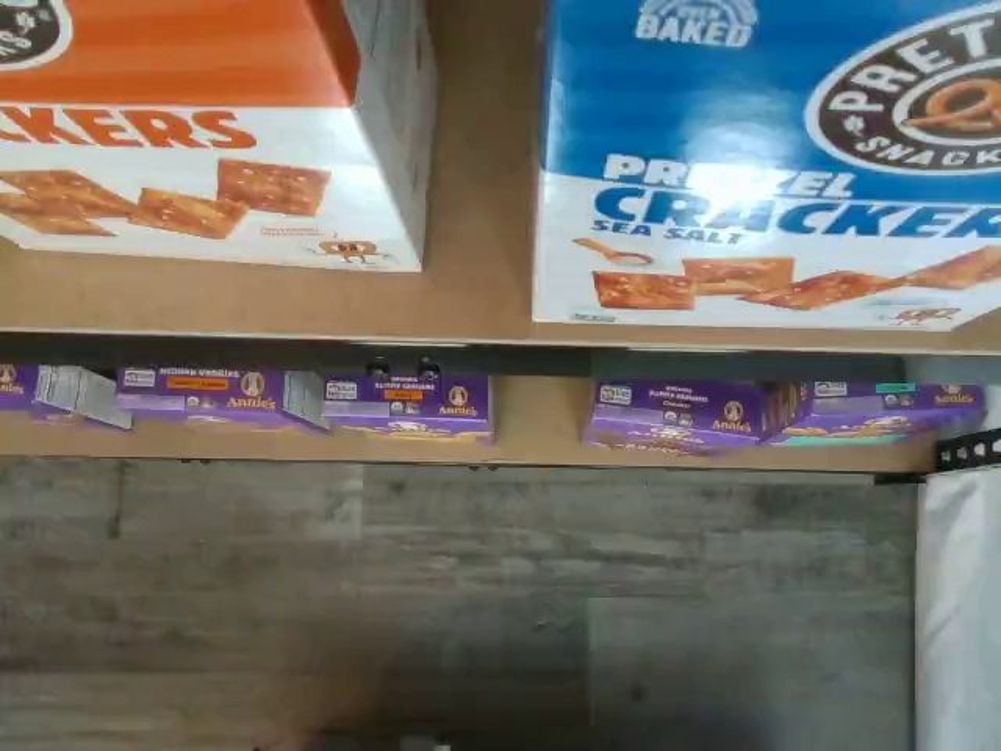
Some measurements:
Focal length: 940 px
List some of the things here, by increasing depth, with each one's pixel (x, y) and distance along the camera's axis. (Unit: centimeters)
blue pretzel cracker box: [713, 163]; 19.4 cm
orange cracker box: [265, 132]; 20.9 cm
purple snack box: [674, 418]; 77.0 cm
purple snack box: [446, 407]; 77.6 cm
purple snack box: [820, 413]; 77.6 cm
purple snack box: [260, 399]; 78.1 cm
purple snack box: [49, 395]; 81.4 cm

